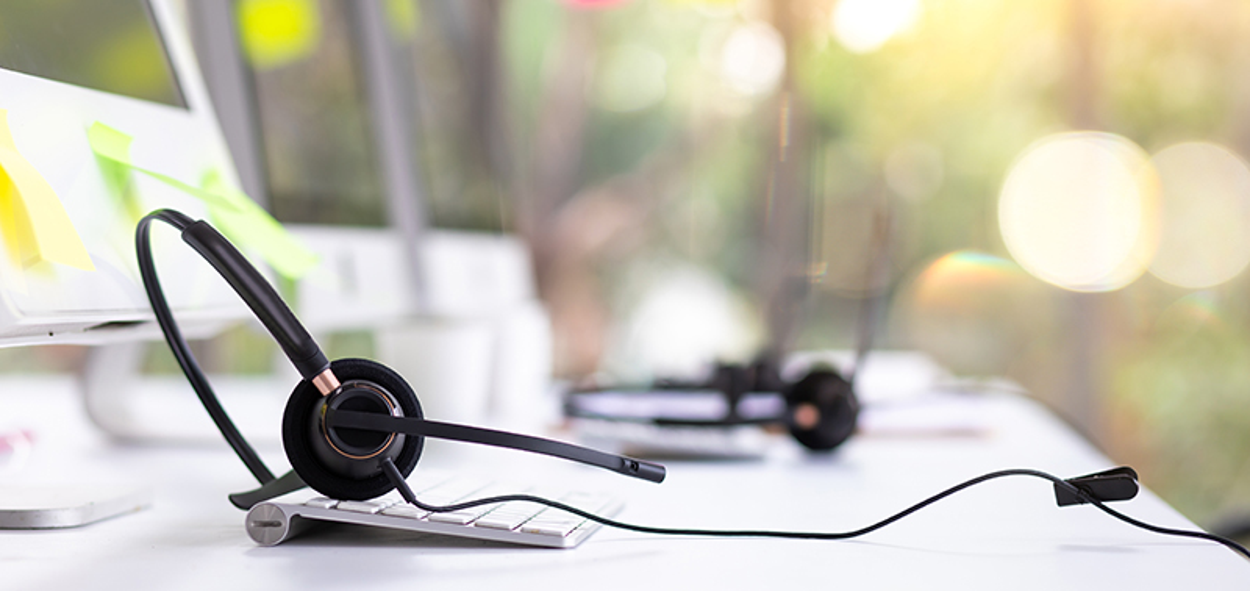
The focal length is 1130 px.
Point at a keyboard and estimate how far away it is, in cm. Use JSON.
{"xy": [444, 524], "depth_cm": 43.9}
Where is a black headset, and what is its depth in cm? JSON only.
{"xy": [328, 397], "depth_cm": 43.3}
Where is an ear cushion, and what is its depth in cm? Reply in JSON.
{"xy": [303, 433], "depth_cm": 44.1}
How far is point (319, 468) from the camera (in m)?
0.441
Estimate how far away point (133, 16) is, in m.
0.578
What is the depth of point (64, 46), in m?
0.512
